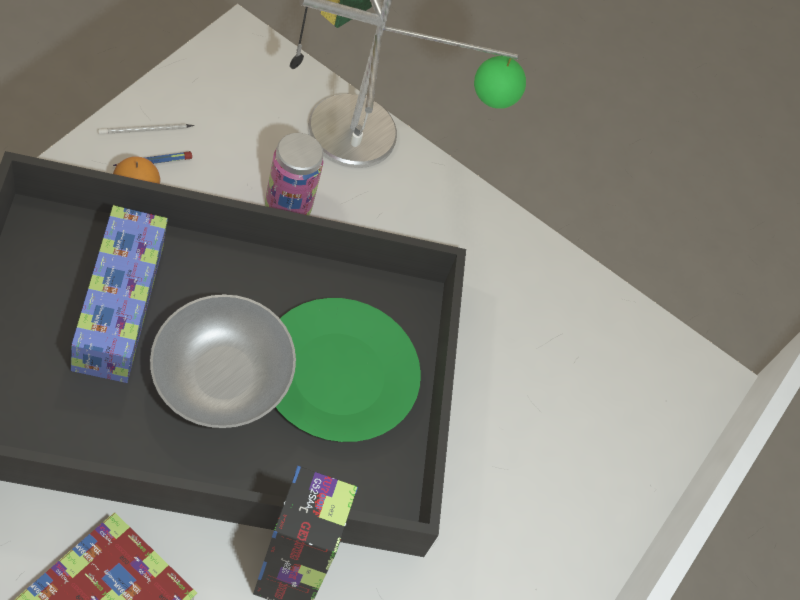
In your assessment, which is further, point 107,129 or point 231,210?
point 107,129

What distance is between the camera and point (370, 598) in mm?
1391

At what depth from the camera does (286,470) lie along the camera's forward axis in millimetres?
1448

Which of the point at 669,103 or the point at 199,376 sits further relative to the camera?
the point at 669,103

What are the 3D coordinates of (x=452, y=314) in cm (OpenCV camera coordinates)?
(6.7, 1.8, 152.5)

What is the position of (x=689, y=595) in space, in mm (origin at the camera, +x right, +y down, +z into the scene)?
(539, 550, 2242)

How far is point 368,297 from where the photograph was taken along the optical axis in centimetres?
159.8

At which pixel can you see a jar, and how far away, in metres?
(295, 174), 1.542 metres

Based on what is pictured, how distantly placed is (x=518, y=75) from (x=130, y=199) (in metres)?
0.521

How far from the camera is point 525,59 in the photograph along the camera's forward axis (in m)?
2.870

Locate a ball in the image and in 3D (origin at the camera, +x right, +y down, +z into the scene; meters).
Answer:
(500, 82), at (0.126, -0.273, 1.512)

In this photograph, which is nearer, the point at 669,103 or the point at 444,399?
the point at 444,399

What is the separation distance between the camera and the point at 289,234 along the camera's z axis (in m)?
1.578

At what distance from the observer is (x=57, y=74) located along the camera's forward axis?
2561 mm

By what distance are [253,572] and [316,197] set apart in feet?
1.776

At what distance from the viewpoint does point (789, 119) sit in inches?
116.15

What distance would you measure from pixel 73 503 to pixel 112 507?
4.4 cm

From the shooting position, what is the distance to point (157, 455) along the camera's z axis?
1.424 m

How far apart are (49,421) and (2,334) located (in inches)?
5.16
